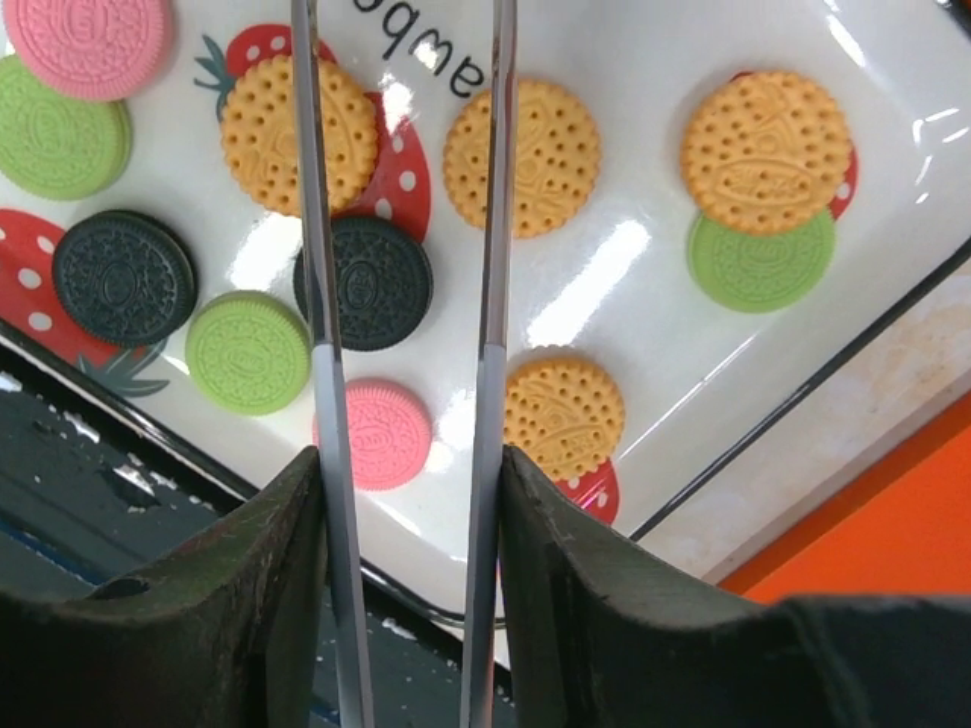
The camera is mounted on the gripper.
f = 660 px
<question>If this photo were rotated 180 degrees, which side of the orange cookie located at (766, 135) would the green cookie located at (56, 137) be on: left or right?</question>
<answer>Right</answer>
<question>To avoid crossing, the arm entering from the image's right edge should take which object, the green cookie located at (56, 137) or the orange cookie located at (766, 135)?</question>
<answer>The orange cookie</answer>
